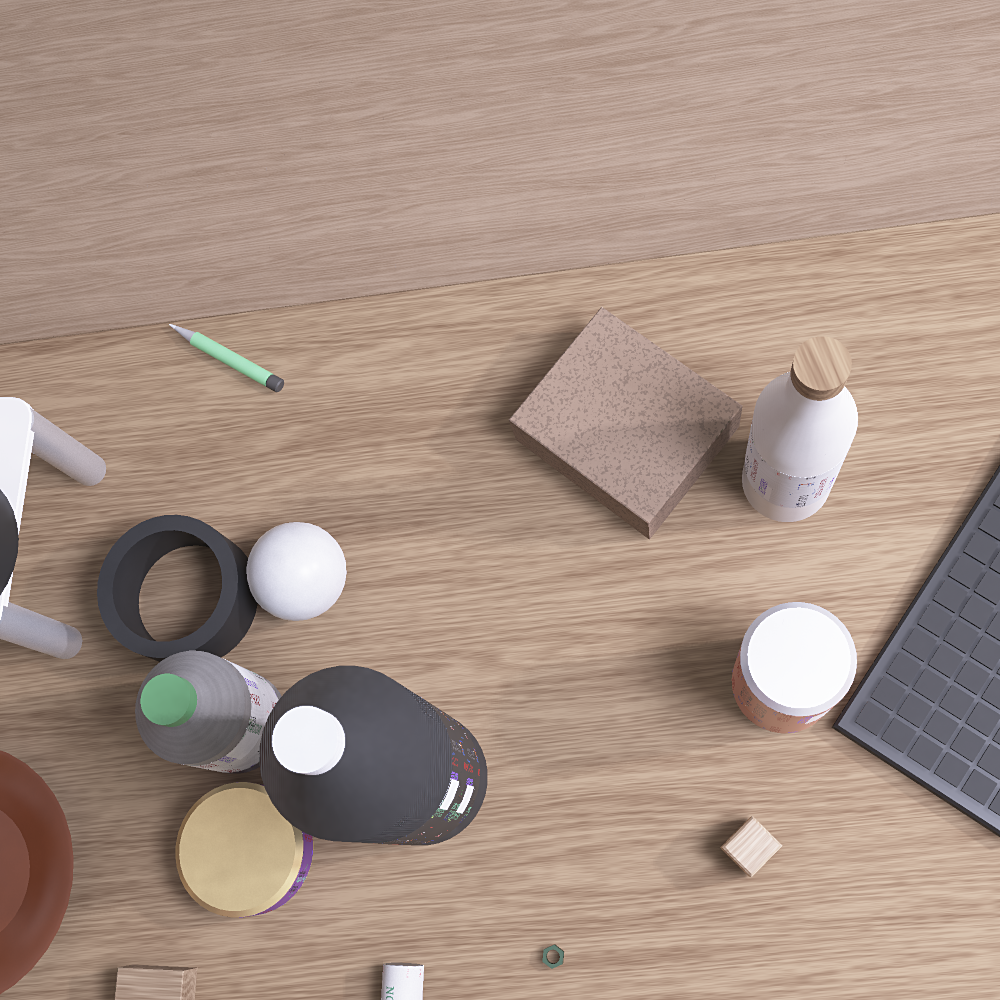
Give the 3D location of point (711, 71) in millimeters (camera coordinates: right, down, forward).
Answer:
(312, -633, 2047)

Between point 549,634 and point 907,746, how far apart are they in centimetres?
24.1

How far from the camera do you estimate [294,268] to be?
2.047 metres

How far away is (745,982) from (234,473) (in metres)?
0.487

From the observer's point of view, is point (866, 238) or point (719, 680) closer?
point (719, 680)

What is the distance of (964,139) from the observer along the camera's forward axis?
1.974 metres

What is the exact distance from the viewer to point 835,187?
1979 millimetres

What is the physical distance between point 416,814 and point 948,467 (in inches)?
17.61

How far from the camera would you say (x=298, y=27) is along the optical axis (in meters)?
2.149

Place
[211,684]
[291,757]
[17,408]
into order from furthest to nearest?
[17,408]
[211,684]
[291,757]

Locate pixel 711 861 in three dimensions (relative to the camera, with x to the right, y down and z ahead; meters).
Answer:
(0.136, 0.232, 0.890)

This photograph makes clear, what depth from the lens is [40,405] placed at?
40.39 inches

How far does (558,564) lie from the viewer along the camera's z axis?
3.117 ft

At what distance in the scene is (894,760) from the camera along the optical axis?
0.879 meters

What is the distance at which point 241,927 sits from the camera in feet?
3.000

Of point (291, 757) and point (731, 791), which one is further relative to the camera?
point (731, 791)

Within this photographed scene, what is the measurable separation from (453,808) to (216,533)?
10.14 inches

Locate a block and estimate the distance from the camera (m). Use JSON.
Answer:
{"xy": [751, 846], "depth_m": 0.855}
